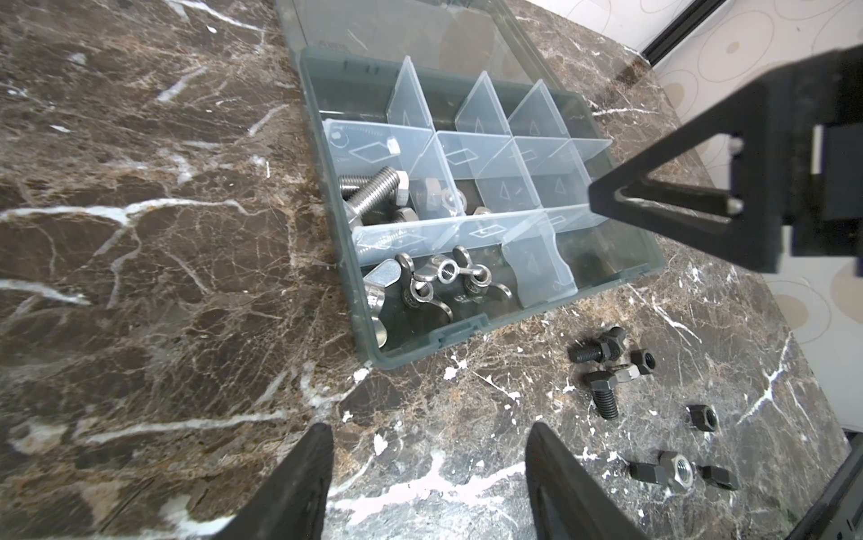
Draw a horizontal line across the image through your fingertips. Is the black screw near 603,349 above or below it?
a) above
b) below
a
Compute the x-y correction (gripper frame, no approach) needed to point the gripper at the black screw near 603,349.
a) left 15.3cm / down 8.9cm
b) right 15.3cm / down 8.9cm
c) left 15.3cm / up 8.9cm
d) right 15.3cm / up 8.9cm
b
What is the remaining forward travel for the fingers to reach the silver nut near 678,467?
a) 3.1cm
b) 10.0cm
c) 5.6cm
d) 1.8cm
b
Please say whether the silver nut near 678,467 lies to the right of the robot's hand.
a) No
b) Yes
b
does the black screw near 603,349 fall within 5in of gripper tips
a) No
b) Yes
a
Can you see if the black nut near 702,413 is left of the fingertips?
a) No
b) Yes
a
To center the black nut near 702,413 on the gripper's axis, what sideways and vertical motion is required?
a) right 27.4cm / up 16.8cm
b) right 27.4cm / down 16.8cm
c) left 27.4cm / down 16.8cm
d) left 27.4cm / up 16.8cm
b
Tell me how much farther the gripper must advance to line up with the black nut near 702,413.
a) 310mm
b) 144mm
b
